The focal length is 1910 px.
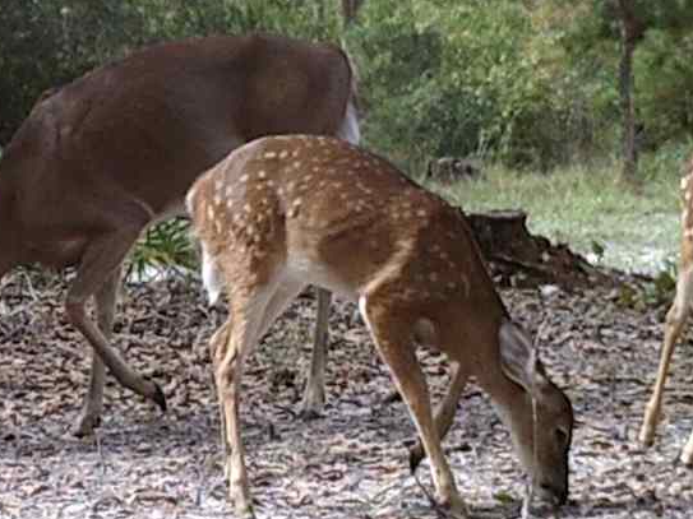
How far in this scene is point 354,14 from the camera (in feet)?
83.5

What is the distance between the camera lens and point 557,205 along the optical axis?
18.0 m

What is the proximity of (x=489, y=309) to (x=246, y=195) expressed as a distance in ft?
2.88

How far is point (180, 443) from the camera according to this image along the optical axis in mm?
6838

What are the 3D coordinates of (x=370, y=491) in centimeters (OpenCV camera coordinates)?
(8, 72, 591)

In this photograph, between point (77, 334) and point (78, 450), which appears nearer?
point (78, 450)

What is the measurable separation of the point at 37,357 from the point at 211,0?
1091cm

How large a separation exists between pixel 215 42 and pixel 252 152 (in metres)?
1.80

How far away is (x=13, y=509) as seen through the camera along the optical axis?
5.81 m

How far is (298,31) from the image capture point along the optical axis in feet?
68.5

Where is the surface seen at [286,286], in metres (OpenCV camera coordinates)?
(-0.19, 0.08, 6.02)

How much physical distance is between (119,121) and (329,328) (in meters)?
2.18

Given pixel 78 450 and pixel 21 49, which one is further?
pixel 21 49

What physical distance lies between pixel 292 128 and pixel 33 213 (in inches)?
43.6

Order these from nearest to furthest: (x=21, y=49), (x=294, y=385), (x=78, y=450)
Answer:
(x=78, y=450)
(x=294, y=385)
(x=21, y=49)

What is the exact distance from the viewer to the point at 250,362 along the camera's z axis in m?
8.59

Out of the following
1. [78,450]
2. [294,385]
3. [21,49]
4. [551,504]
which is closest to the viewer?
[551,504]

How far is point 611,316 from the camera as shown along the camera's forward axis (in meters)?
9.65

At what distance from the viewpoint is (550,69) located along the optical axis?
83.2 feet

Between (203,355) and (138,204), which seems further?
(203,355)

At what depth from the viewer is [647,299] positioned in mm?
9948

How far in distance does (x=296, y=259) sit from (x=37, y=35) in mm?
13009

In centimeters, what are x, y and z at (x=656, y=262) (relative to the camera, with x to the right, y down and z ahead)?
(203, 2, 1248)
